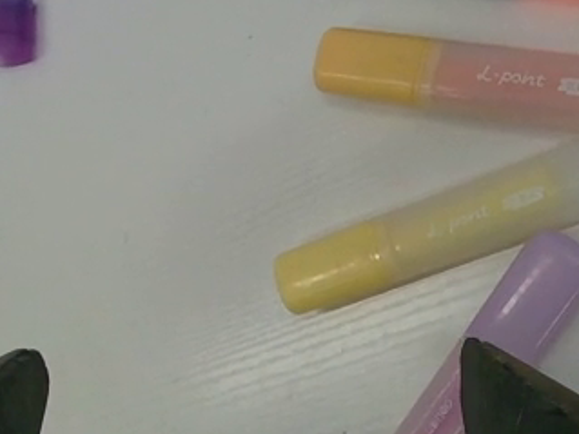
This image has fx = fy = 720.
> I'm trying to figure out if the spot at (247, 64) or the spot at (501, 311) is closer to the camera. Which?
The spot at (501, 311)
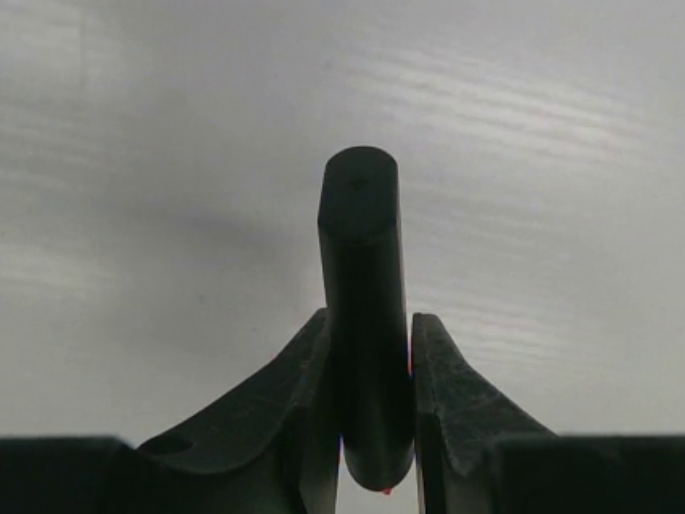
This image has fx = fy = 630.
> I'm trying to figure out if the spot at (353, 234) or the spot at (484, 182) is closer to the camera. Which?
The spot at (353, 234)
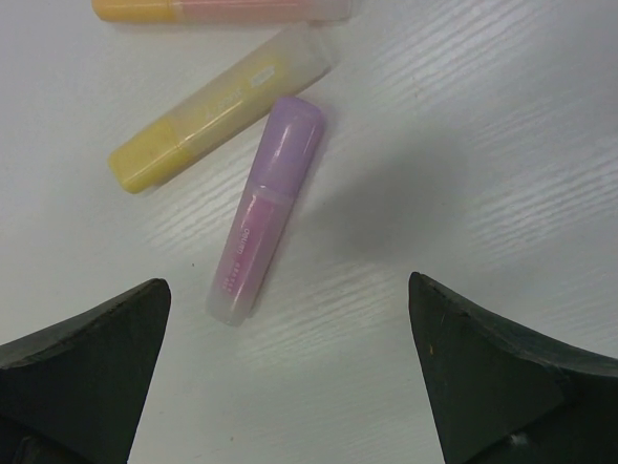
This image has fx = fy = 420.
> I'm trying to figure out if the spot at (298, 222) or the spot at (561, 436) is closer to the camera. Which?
The spot at (561, 436)
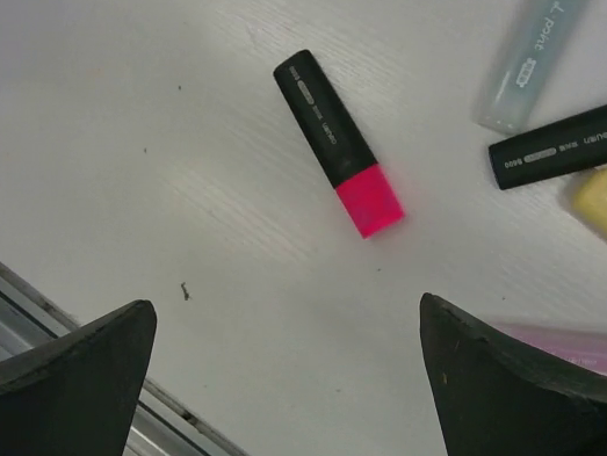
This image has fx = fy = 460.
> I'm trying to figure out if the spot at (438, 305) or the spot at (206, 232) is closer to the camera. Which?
The spot at (438, 305)
